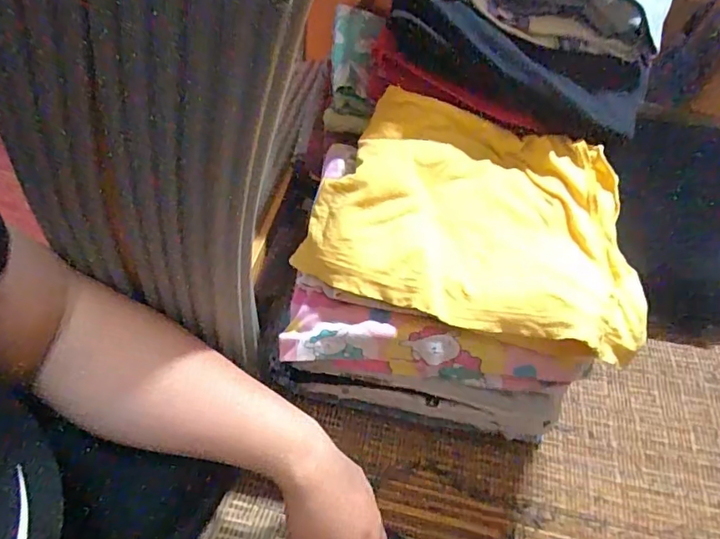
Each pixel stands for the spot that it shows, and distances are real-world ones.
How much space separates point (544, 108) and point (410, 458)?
339 millimetres

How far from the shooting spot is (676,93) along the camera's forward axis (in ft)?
2.20

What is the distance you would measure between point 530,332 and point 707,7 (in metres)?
0.49

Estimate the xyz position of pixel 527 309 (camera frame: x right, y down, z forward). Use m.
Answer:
(0.122, 0.030, 0.368)

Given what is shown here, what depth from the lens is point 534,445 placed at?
503 millimetres

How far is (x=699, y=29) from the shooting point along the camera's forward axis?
598 mm

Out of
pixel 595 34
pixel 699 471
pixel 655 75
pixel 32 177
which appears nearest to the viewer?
pixel 32 177

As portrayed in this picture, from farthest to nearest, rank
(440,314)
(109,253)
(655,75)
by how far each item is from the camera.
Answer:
(655,75) → (440,314) → (109,253)

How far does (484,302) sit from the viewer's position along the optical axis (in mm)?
378

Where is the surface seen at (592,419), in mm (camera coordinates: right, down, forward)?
(241, 156, 524)

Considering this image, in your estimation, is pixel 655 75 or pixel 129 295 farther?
pixel 655 75

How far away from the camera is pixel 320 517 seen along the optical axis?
34.7 centimetres

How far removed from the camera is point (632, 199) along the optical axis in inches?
25.57

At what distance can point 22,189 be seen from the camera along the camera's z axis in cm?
28.4

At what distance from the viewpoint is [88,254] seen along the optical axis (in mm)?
322

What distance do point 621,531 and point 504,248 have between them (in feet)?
0.97

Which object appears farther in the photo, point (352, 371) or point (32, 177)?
point (352, 371)

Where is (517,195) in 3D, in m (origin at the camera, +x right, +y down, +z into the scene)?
(0.135, -0.063, 0.433)

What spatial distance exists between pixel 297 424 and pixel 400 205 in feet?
0.61

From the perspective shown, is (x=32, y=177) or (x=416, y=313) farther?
(x=416, y=313)

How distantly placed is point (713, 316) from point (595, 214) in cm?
27.2

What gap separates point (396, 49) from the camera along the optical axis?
434 mm

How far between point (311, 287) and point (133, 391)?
14.8 cm
